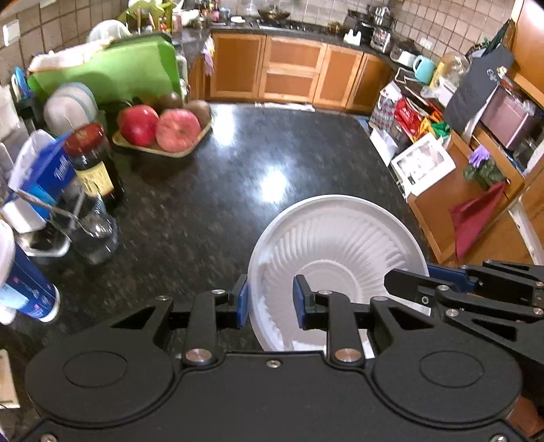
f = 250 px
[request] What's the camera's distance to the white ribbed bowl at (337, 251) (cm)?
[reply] About 18.9 cm
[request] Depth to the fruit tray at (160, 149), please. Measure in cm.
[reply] About 42.4 cm
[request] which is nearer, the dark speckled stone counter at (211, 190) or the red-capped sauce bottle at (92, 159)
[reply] The red-capped sauce bottle
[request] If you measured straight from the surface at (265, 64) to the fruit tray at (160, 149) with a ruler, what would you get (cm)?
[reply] About 225.9 cm
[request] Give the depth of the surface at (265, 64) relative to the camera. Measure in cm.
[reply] About 216.7 cm
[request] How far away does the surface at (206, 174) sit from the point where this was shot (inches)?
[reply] About 16.5 in
